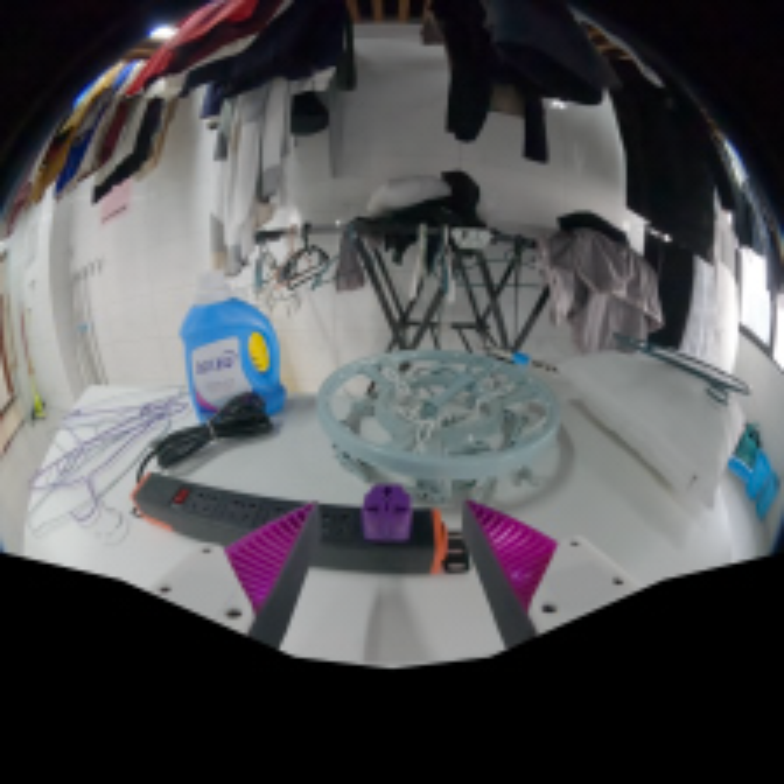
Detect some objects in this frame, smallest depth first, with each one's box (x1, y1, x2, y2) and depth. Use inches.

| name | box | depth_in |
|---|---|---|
| black power strip | [133, 472, 469, 574] | 8.8 |
| blue detergent bottle | [178, 273, 287, 420] | 15.2 |
| black folding drying rack | [256, 220, 550, 354] | 59.0 |

